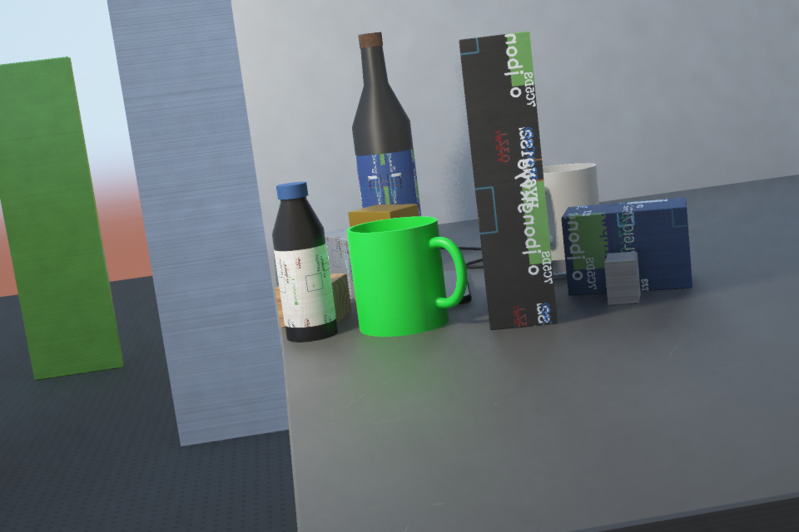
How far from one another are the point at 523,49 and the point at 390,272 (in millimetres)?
240

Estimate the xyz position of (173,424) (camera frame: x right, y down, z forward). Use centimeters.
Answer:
(-63.9, 44.9, 299.7)

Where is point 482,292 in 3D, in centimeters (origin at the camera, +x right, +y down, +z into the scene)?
(9.1, 2.9, 116.9)

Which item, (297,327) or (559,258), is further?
(559,258)

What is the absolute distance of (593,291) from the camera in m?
1.092

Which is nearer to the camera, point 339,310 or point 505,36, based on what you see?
point 505,36

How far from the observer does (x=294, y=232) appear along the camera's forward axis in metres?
1.021

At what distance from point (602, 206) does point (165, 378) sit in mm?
2615

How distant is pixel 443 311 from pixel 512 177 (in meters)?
0.156

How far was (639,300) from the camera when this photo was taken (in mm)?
1043

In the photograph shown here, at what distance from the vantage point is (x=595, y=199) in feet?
4.260

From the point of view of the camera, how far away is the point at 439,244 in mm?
1010

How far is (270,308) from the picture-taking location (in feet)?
9.045

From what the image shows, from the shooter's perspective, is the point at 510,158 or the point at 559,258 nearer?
the point at 510,158

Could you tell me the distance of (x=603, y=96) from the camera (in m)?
1.717

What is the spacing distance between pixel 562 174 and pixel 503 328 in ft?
1.117

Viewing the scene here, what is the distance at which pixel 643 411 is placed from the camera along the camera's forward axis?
728 mm
